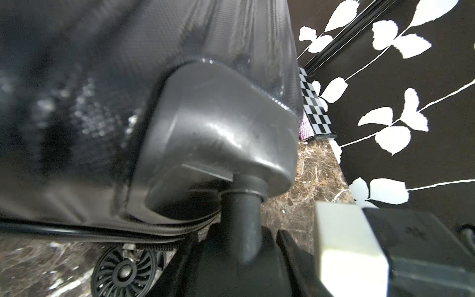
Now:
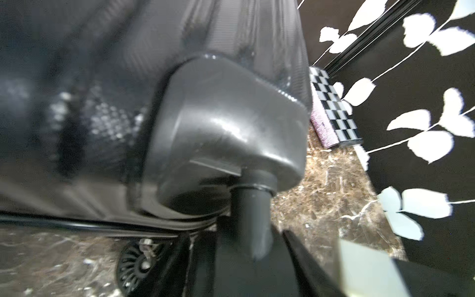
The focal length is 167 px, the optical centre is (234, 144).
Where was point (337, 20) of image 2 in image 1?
[315, 21]
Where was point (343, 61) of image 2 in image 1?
[320, 61]
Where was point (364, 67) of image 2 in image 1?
[339, 67]
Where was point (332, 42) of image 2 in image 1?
[310, 42]
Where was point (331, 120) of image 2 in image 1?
[308, 114]
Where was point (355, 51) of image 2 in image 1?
[331, 52]
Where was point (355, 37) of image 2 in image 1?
[331, 38]
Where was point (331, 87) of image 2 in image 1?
[309, 84]
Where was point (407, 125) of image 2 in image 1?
[374, 121]
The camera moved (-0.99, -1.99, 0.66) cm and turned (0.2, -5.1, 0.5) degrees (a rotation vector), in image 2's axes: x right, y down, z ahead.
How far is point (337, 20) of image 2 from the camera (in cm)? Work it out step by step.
Match in image 1: (315, 21)
Lens distortion: small, but non-square pixels can throw off triangulation
Depth ≈ 50.4 cm
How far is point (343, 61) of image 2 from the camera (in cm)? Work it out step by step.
Match in image 1: (320, 61)
Lens distortion: small, but non-square pixels can throw off triangulation
Depth ≈ 60.6 cm
